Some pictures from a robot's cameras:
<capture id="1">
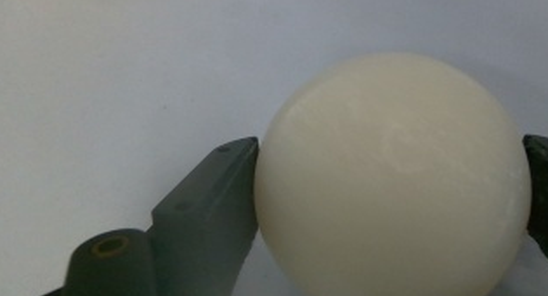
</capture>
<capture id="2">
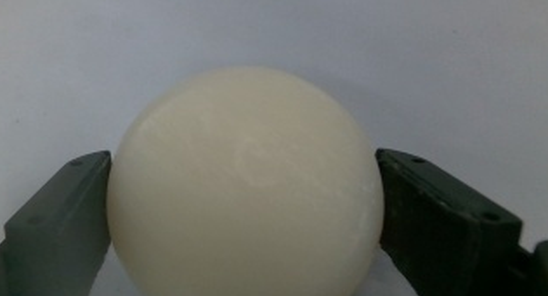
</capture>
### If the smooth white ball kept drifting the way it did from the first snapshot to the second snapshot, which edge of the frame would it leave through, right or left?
Left

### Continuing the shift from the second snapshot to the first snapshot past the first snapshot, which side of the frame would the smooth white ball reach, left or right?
Right

